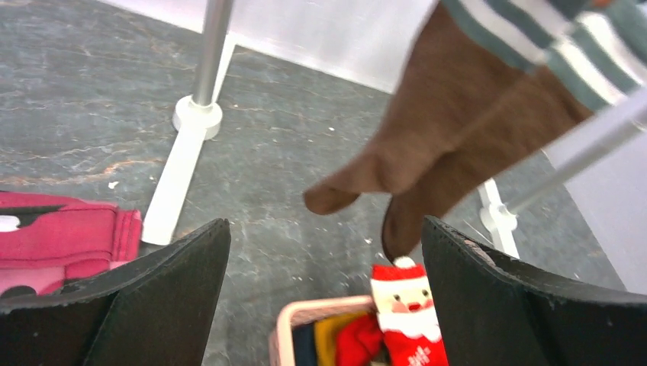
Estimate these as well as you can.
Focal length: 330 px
larger camera distance the spot at x=322, y=222 or the spot at x=543, y=296 - the spot at x=322, y=222
depth at the spot at x=14, y=142 - 0.338 m
depth reading for the spot at x=439, y=85 - 0.227 m
distance from the spot at x=439, y=85 to the spot at x=543, y=296 - 0.189 m
camera proximity the spot at x=200, y=33 vs the spot at x=603, y=116 - the spot at x=200, y=33
measured depth of the spot at x=256, y=298 - 0.351 m
line length the spot at x=256, y=298 to the spot at x=322, y=222 - 0.134 m
